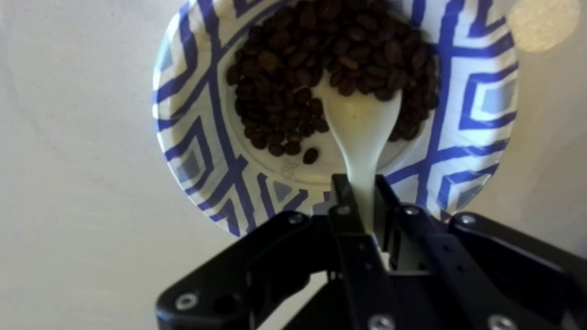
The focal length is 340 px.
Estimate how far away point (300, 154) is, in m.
0.188
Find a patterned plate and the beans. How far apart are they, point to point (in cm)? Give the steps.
Patterned plate: at (188, 110), depth ≈ 14.6 cm
Beans: at (284, 77), depth ≈ 16.3 cm
Gap in the image plane ≈ 4.5 cm
Depth gap = 16.3 - 14.6 = 1.7 cm
Straight-line distance = √(gap in the image plane² + depth gap²) = √(4.5² + 1.7²) = 4.8 cm
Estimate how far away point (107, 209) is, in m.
0.213
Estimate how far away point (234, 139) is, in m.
0.177
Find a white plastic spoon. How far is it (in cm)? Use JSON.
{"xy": [365, 121], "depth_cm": 16.3}
